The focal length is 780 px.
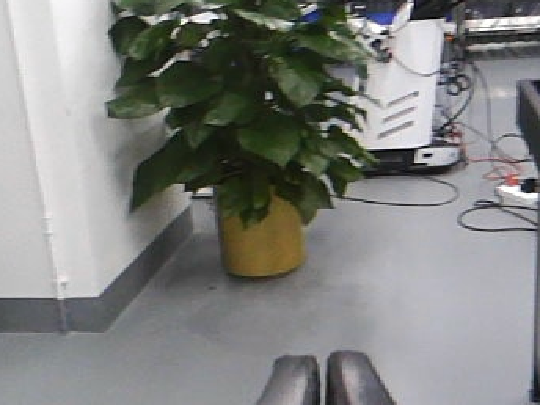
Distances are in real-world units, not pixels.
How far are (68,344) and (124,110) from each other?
682 mm

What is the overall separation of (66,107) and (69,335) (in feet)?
2.16

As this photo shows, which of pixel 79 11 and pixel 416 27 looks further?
pixel 416 27

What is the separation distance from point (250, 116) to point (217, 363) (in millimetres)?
652

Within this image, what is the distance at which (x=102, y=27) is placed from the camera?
2421mm

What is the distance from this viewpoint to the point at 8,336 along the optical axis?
2431 millimetres

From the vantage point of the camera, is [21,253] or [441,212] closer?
[21,253]

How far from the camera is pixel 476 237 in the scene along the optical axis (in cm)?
288.2

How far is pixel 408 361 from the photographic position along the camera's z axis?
205.5 cm

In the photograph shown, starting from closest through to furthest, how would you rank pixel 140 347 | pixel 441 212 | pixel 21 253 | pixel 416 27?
pixel 140 347, pixel 21 253, pixel 441 212, pixel 416 27

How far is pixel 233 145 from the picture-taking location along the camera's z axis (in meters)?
2.21

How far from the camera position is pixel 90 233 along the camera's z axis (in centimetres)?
233.0

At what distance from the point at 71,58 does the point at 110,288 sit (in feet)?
2.20

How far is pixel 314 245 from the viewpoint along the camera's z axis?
9.571ft

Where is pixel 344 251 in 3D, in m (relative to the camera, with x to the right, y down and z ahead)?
(0.274, 0.183, 2.843)

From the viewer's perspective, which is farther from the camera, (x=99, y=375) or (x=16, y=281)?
(x=16, y=281)

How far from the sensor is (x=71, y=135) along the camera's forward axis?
7.286 feet

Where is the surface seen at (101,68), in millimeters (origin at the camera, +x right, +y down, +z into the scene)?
(-510, -407, 2404)

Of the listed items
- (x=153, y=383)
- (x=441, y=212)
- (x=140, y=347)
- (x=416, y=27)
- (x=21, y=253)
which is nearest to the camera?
(x=153, y=383)

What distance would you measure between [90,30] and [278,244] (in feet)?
2.90

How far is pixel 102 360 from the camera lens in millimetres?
2129

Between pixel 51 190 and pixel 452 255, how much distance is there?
1.38 meters

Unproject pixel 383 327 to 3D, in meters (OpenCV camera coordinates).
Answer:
(0.333, 0.367, 2.250)
